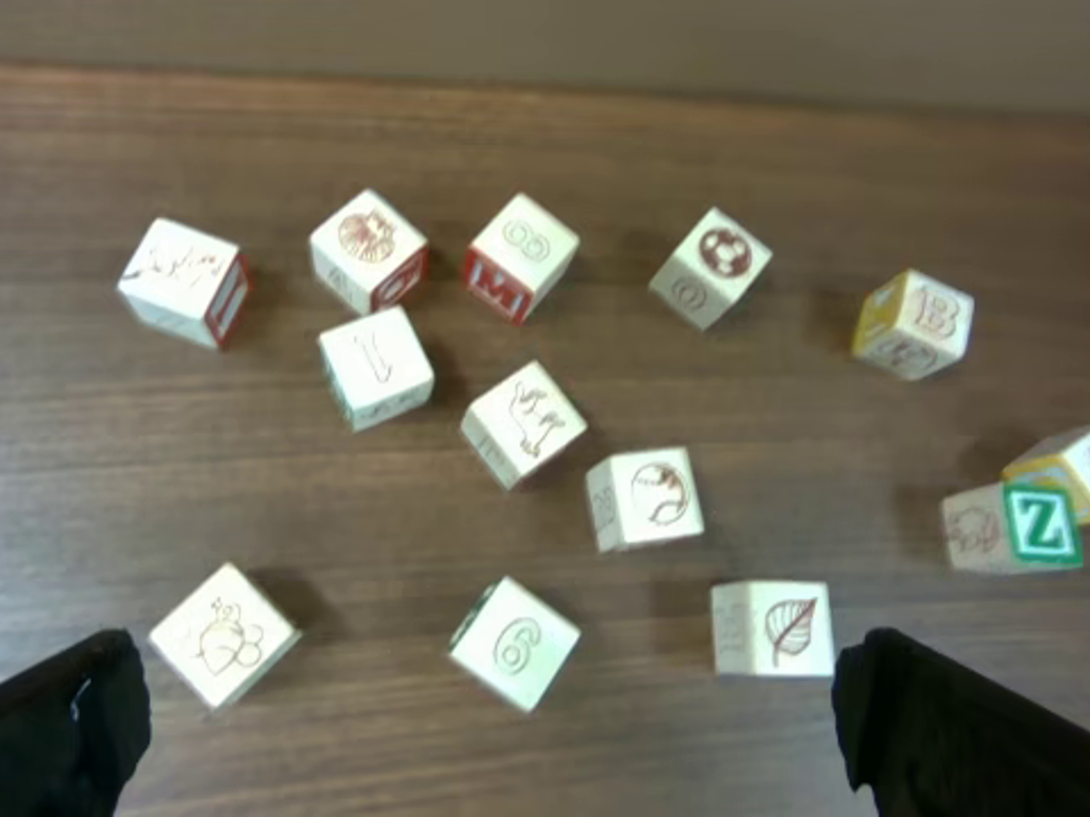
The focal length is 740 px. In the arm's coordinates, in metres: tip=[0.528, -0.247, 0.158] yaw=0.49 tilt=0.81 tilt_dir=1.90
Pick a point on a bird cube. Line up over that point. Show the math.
Bird cube: at (514, 638)
Where the gripper would land: (420, 667)
Gap right in the image ≈ 0.027 m
Gap up in the image ≈ 0.008 m
Image right, in the arm's axes = (cos(yaw), sin(yaw)) = (cos(0.49), sin(0.49)) = (0.882, 0.471)
Image up, in the arm's axes = (-sin(yaw), cos(yaw)) = (-0.471, 0.882)
Move = gap right × image right + gap up × image up = 0.027 × (0.882, 0.471) + 0.008 × (-0.471, 0.882) = (0.020, 0.020) m
Target = tip + move = (0.528, -0.247) + (0.020, 0.020) = (0.548, -0.227) m
Length of the move = √(0.020² + 0.020²) = 0.028 m
Already lined up (within 0.02 m)? 0.028 ≥ 0.02, so no
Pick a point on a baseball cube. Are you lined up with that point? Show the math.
Baseball cube: at (221, 638)
Where the gripper would land: (420, 667)
Gap right in the image ≈ -0.061 m
Gap up in the image ≈ 0.007 m
Image right, in the arm's axes = (cos(yaw), sin(yaw)) = (cos(0.49), sin(0.49)) = (0.882, 0.471)
Image up, in the arm's axes = (-sin(yaw), cos(yaw)) = (-0.471, 0.882)
Move = gap right × image right + gap up × image up = -0.061 × (0.882, 0.471) + 0.007 × (-0.471, 0.882) = (-0.057, -0.023) m
Target = tip + move = (0.528, -0.247) + (-0.057, -0.023) = (0.471, -0.270) m
Length of the move = √((-0.057)² + (-0.023)²) = 0.061 m
Lined up (within 0.02 m)? 0.061 ≥ 0.02, so no
